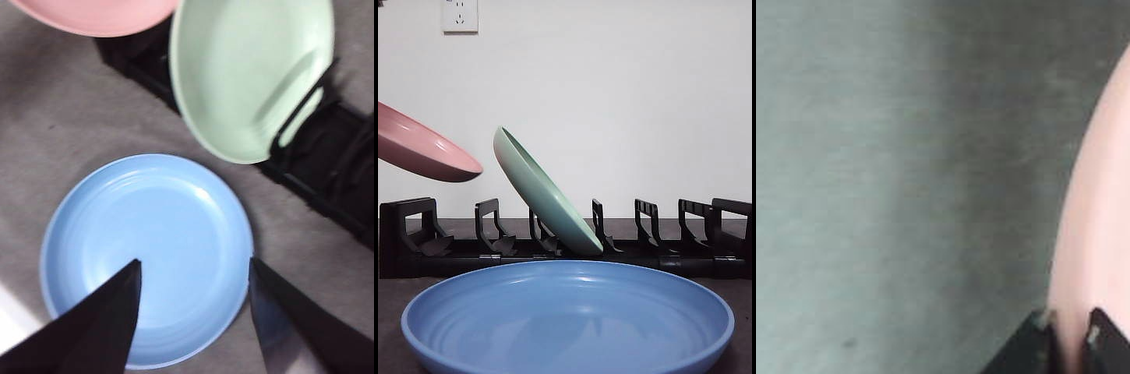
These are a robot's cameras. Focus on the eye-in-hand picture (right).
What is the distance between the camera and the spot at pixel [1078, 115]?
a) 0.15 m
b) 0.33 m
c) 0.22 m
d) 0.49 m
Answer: b
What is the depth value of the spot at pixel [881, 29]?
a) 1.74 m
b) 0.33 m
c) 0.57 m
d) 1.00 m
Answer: b
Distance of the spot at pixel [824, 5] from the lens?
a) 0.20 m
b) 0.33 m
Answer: b
